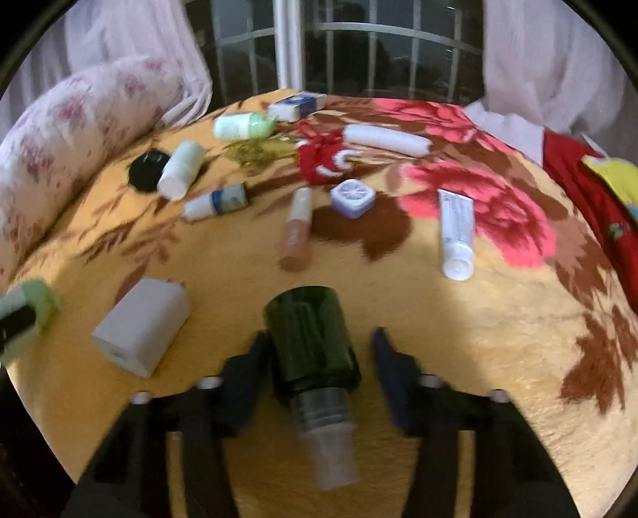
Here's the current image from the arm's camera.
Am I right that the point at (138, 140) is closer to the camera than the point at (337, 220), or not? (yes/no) no
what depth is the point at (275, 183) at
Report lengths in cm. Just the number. 23.3
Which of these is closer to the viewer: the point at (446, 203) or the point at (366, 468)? point at (366, 468)
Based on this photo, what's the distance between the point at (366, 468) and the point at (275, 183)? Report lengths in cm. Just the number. 24.2
